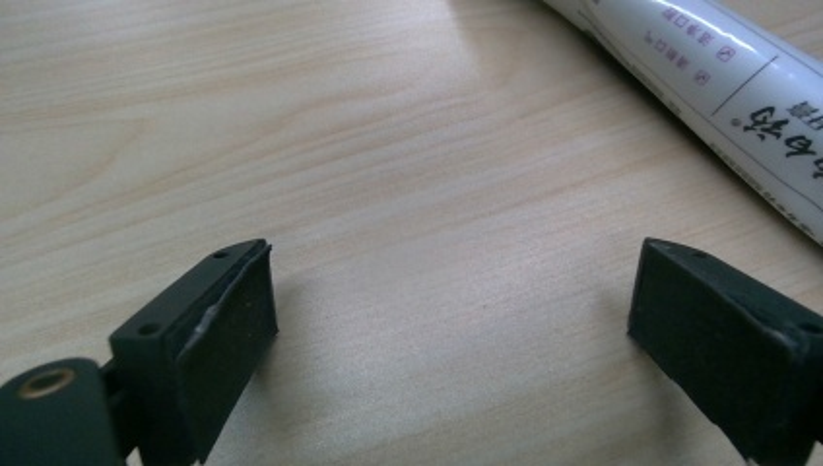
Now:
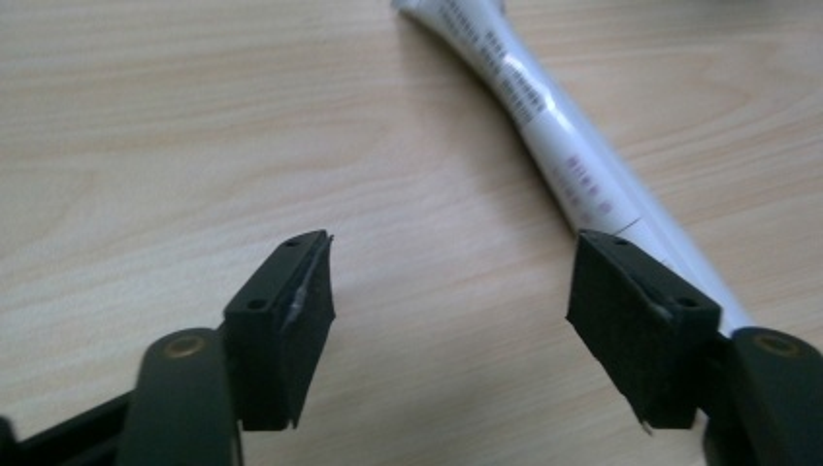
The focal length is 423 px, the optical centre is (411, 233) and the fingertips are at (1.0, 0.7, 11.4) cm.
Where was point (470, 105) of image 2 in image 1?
[533, 26]
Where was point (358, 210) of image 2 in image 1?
[408, 133]
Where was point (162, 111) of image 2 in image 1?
[211, 63]
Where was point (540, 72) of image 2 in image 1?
out of view
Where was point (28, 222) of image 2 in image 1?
[76, 169]
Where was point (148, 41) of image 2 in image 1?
[200, 9]
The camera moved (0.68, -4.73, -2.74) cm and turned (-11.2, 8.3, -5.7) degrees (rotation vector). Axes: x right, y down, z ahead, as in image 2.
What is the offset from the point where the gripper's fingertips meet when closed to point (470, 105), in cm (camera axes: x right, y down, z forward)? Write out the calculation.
Same point in image 1: (533, 26)
Lens distortion: small
With the camera's turn undone = (533, 26) rotated by (11.2, -8.3, 5.7) degrees = (505, -66)
Shift in y = -66 - 105 = -171 px
Pixels from centre = -66 - 233 = -299 px
Depth = (focal length × move down - pixels from centre × move ahead) / shift = (423 × (-4.73) - (-299) × (-2.74)) / (-171) = (-2000.79 - 819.26) / (-171) = -2820.05 / (-171) = 16.5 cm
Right of the camera = (x - centre x) × depth / focal length = (470 - 411) × 16.5 / 423 = 2.3 cm
Down from the camera = (y - centre y) × depth / focal length = (105 - 233) × 16.5 / 423 = -5.0 cm
Offset = (right, down, depth) - fingertips = (2.3, -5.0, 16.5) - (1.0, 0.7, 11.4) = (1.3, -5.7, 5.1) cm
Between the fingers? no
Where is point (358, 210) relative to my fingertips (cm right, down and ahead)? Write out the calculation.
Same point in image 1: (408, 133)
Lens distortion: small
With the camera's turn undone = (408, 133) rotated by (11.2, -8.3, 5.7) degrees = (359, 36)
Shift in y = 36 - 210 = -174 px
Pixels from centre = 36 - 233 = -197 px
Depth = (focal length × move down - pixels from centre × move ahead) / shift = (423 × (-4.73) - (-197) × (-2.74)) / (-174) = (-2000.79 - 539.78) / (-174) = -2540.57 / (-174) = 14.6 cm
Right of the camera = (x - centre x) × depth / focal length = (358 - 411) × 14.6 / 423 = -1.8 cm
Down from the camera = (y - centre y) × depth / focal length = (210 - 233) × 14.6 / 423 = -0.8 cm
Offset = (right, down, depth) - fingertips = (-1.8, -0.8, 14.6) - (1.0, 0.7, 11.4) = (-2.8, -1.5, 3.2) cm
Between the fingers? no
